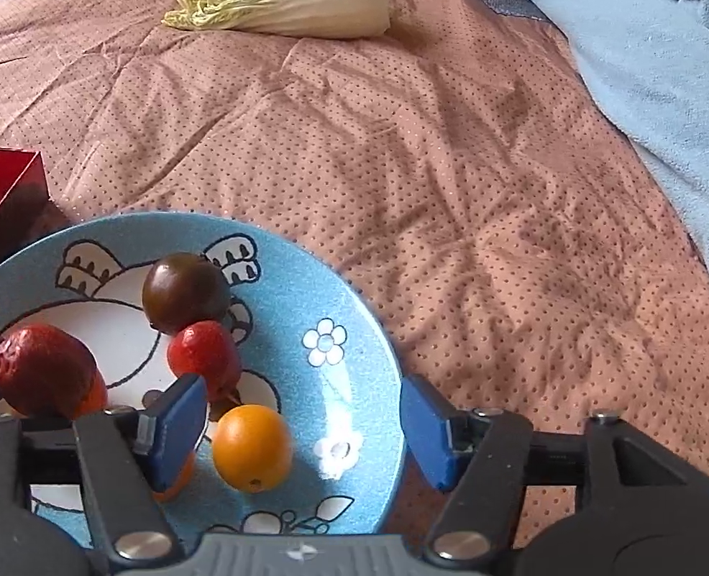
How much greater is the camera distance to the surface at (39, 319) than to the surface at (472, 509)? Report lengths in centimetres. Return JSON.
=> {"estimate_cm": 16.0}
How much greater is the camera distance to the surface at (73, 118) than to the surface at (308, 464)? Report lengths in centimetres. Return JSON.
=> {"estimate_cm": 12.0}
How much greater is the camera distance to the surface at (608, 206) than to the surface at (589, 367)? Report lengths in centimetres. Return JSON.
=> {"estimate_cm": 10.5}
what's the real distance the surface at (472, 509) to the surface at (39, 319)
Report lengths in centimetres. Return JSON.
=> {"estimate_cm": 23.1}
